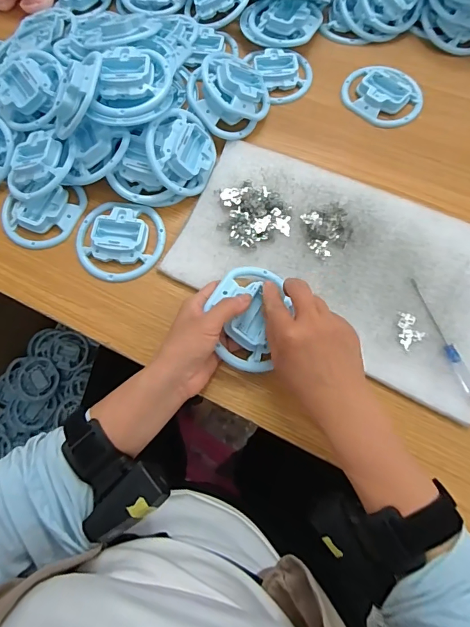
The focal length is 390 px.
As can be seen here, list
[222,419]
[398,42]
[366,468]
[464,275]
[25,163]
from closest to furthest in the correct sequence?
[366,468] < [25,163] < [464,275] < [398,42] < [222,419]

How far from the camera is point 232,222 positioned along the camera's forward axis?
445mm

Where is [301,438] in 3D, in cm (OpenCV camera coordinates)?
(5.8, 11.1, 41.3)

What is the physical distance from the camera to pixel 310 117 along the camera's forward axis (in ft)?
1.64

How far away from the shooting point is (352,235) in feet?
1.50

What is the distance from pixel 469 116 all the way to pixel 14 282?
60.8 cm

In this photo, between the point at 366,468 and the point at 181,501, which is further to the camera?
the point at 181,501

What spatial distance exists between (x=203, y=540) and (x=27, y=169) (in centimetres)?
42.3

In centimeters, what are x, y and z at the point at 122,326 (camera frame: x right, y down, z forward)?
(-12.5, 1.0, 42.5)

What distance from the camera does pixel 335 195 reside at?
0.47 metres

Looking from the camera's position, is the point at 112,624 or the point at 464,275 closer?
the point at 112,624

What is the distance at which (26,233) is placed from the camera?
434 millimetres

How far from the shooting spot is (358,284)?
446mm

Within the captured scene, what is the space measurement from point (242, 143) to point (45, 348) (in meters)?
0.80

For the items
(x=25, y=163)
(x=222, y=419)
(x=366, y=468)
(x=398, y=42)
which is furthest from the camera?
(x=222, y=419)

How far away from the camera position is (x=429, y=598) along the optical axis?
0.31 m

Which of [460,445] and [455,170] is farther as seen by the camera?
[455,170]

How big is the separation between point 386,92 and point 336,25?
0.485 feet

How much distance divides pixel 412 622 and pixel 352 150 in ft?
1.46

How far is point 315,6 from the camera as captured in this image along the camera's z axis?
0.51 meters

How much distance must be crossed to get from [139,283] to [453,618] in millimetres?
348

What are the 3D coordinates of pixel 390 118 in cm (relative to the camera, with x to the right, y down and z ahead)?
(20.2, -26.1, 50.4)

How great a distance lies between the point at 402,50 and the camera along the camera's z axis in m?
0.53
